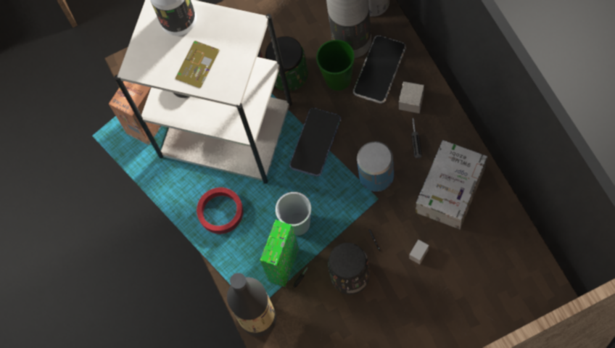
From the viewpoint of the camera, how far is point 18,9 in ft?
11.36

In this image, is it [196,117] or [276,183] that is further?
[276,183]

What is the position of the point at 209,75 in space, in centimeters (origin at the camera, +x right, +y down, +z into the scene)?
(-18.3, -18.4, 216.6)

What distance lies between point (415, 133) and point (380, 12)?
305mm

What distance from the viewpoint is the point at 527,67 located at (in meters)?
2.09

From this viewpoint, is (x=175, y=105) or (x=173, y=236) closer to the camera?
(x=175, y=105)

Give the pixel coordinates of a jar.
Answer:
(290,62)

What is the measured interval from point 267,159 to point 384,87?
0.30 meters

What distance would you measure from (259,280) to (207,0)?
4.044 ft

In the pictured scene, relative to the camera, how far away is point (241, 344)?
10.015 ft

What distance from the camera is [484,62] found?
2.32 meters

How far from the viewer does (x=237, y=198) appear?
248.8cm

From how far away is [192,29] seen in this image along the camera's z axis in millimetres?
2202

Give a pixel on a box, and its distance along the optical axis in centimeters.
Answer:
(451, 184), 241.4 centimeters

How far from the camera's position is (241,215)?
8.138 feet

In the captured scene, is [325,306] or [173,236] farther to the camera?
[173,236]

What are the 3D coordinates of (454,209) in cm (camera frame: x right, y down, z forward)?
(30.2, 7.4, 239.5)

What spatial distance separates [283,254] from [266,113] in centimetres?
38.3

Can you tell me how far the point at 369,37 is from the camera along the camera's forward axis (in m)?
2.57
